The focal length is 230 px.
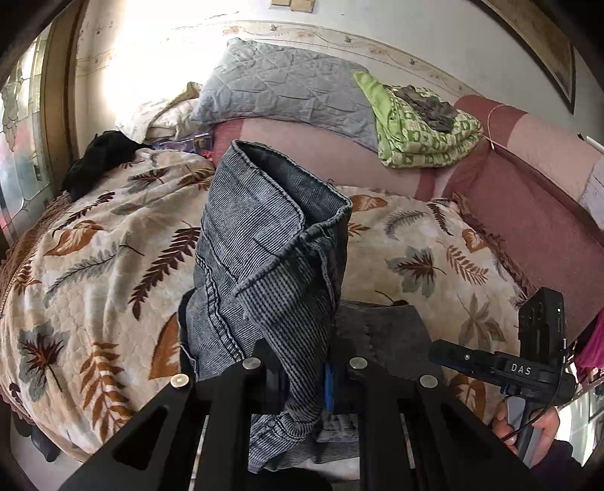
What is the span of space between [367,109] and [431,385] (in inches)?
29.24

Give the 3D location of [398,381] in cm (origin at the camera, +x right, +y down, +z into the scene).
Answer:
(3.5, 4.4, 7.0)

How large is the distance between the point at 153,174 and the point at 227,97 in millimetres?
310

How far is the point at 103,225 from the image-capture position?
0.35 meters

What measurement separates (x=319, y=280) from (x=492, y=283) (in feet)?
1.96

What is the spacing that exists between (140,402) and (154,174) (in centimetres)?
59.1

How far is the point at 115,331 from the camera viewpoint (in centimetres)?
21.9

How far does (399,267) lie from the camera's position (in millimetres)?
431

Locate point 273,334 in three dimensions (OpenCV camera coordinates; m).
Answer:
(-0.010, 0.028, 0.083)

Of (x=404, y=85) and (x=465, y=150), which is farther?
(x=404, y=85)

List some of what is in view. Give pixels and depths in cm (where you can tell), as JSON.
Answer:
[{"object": "black garment", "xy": [101, 155]}, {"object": "pink bolster", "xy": [302, 139], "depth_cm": 64.5}, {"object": "leaf-print bedspread", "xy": [76, 283]}, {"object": "green patterned blanket", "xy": [419, 128], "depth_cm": 54.2}, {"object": "pants", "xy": [264, 264]}, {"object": "grey quilted pillow", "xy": [279, 87], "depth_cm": 54.1}]

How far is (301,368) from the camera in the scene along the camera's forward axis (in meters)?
0.09

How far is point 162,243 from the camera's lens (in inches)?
14.24

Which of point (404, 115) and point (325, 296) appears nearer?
point (325, 296)

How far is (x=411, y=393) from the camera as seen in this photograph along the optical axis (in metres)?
0.06

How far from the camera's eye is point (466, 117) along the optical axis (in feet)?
1.81

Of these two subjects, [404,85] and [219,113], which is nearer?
[219,113]

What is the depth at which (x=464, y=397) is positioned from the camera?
22.9cm
